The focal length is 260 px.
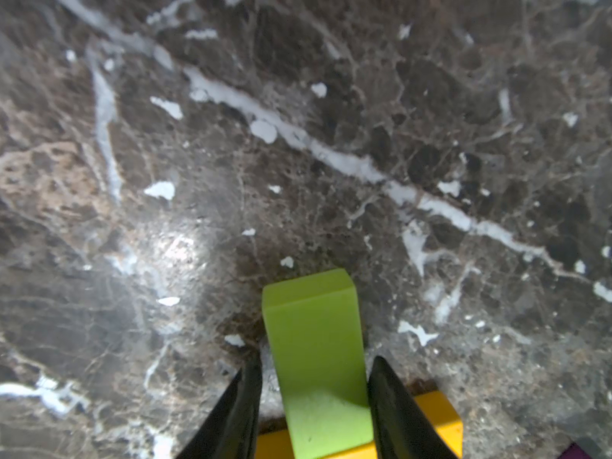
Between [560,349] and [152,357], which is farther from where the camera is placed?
[560,349]

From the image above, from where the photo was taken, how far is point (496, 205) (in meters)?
0.097

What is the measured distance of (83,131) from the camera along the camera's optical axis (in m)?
0.073

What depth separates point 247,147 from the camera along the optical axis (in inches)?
3.15

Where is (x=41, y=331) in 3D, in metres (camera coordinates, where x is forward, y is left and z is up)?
(0.086, 0.086, -0.031)

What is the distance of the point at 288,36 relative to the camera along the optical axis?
0.074 metres

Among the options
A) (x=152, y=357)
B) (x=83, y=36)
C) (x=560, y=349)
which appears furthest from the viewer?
(x=560, y=349)

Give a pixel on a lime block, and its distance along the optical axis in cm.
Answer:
(316, 314), 8.0 cm

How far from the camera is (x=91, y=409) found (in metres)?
0.095

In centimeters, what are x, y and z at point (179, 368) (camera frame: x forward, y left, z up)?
(9.5, 4.6, -4.7)

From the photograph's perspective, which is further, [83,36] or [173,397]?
[173,397]

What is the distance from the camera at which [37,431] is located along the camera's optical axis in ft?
0.309

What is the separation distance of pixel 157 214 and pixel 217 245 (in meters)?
0.020

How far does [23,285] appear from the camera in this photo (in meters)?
0.081

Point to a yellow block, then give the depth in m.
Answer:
(441, 415), 0.103 m

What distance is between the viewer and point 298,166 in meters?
0.084

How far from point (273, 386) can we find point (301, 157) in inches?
3.25

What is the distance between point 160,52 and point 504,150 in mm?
116

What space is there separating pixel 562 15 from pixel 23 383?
0.214 m
